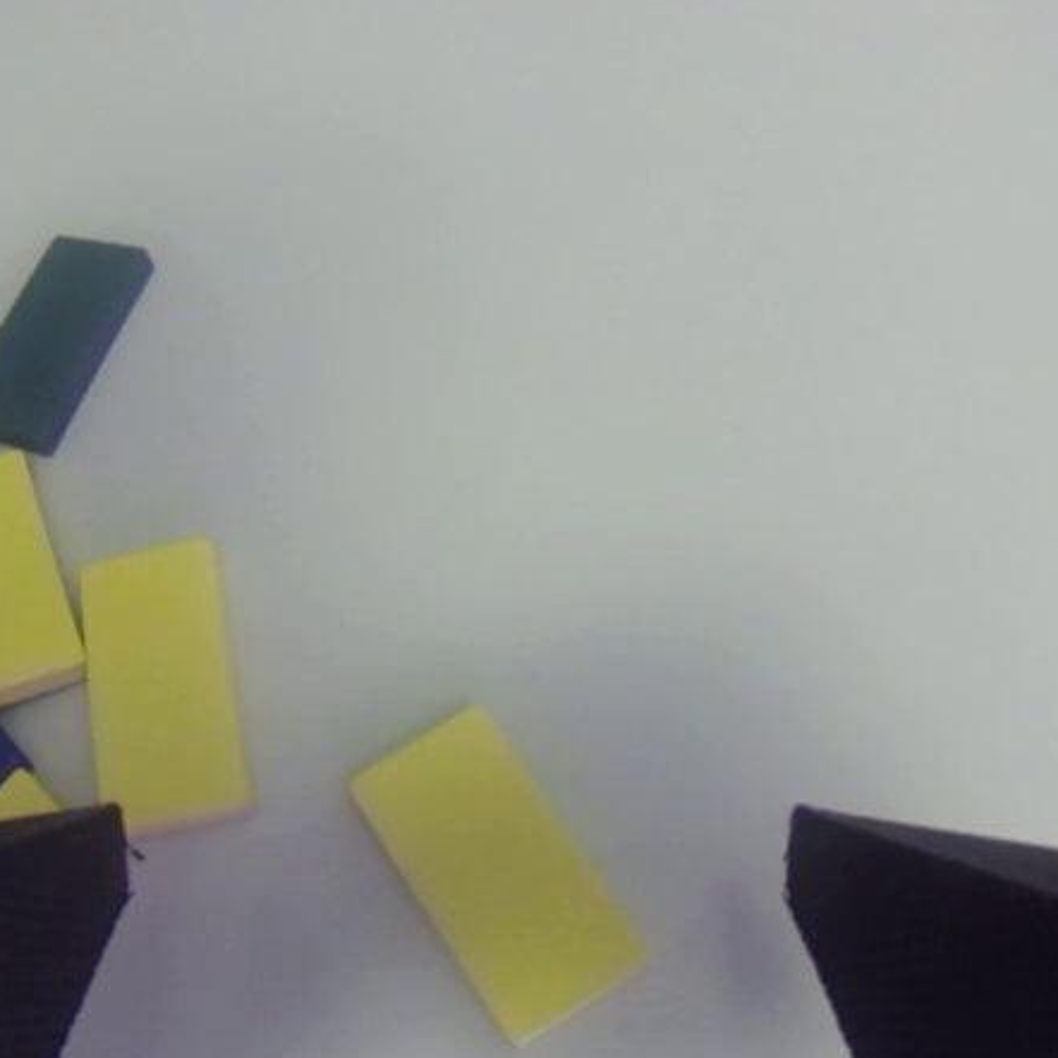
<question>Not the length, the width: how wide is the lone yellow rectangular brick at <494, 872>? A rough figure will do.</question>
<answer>22 millimeters</answer>
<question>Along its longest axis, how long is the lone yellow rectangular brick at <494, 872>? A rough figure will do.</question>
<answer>42 millimeters</answer>
